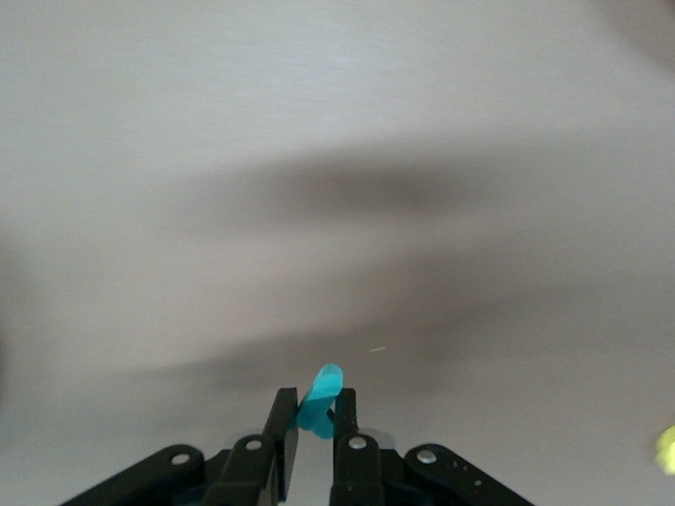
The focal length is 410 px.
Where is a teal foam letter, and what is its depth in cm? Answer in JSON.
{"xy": [319, 399], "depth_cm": 14.9}
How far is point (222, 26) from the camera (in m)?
0.17
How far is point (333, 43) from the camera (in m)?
0.17
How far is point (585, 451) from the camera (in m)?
0.22
